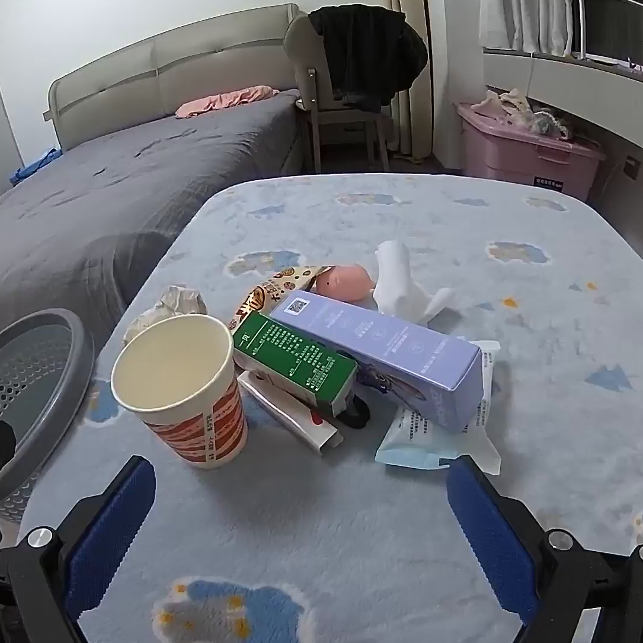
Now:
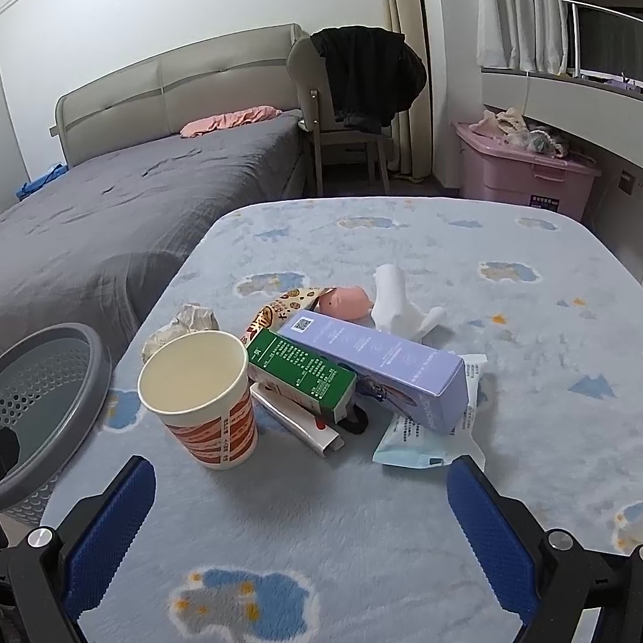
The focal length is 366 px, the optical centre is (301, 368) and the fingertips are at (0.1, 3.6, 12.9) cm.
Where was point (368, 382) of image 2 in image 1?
[371, 371]
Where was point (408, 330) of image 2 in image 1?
[414, 313]
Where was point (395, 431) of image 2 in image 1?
[400, 426]
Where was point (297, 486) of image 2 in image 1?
[291, 488]
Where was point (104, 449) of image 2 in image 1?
[85, 444]
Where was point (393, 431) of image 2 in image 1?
[398, 426]
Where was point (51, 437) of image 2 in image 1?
[31, 431]
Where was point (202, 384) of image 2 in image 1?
[183, 375]
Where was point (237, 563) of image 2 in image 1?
[224, 574]
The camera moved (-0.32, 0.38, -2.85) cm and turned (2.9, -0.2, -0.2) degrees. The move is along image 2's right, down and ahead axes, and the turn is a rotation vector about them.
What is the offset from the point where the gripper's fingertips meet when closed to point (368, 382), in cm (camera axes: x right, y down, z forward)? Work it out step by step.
Match in image 1: (371, 371)
Lens distortion: small
Without the rotation = (371, 371) rotated by (-2.9, 0.2, 0.2) degrees = (372, 390)
Shift in y = 390 − 382 = 8 px, too small to triangulate
Depth ≈ 24.2 cm
Right of the camera = (x − centre x) × depth ÷ focal length = (368 − 301) × 24.2 ÷ 366 = 4.4 cm
Down from the camera = (y − centre y) × depth ÷ focal length = (382 − 368) × 24.2 ÷ 366 = 0.9 cm
From the fingertips = (right, down, depth) − fingertips = (4.4, 0.9, 24.2) − (0.1, 3.6, 12.9) = (4.3, -2.7, 11.3) cm
Is that point where the fingertips would close? no
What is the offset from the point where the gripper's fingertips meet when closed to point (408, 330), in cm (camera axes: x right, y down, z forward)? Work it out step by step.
Match in image 1: (414, 313)
Lens distortion: small
Without the rotation = (414, 313) rotated by (-2.9, 0.2, 0.2) degrees = (415, 332)
Shift in x = 415 − 408 = 7 px, too small to triangulate
Depth ≈ 30.2 cm
Right of the camera ≈ 9.2 cm
Down from the camera ≈ -3.2 cm
From the fingertips = (right, down, depth) − fingertips = (9.2, -3.2, 30.2) − (0.1, 3.6, 12.9) = (9.1, -6.8, 17.3) cm
Is that point where the fingertips would close? no
